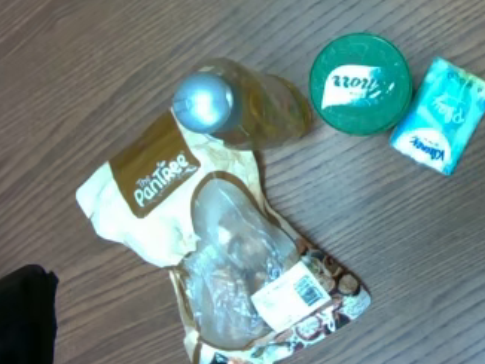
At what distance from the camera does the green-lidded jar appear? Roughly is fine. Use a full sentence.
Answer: From the viewpoint of this photo, the green-lidded jar is 12 inches away.
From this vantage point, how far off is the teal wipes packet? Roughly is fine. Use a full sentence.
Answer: The estimated depth of the teal wipes packet from the camera is 14 inches.
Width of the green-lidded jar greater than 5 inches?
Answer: No.
